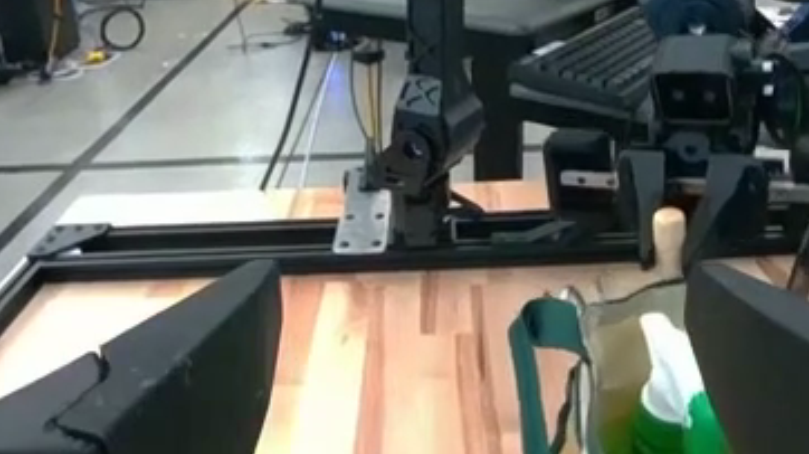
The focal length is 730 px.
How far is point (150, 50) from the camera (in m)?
4.395
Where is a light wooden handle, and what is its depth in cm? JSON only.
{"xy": [667, 222], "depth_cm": 38.6}
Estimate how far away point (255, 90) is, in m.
3.635
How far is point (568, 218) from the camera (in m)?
0.500
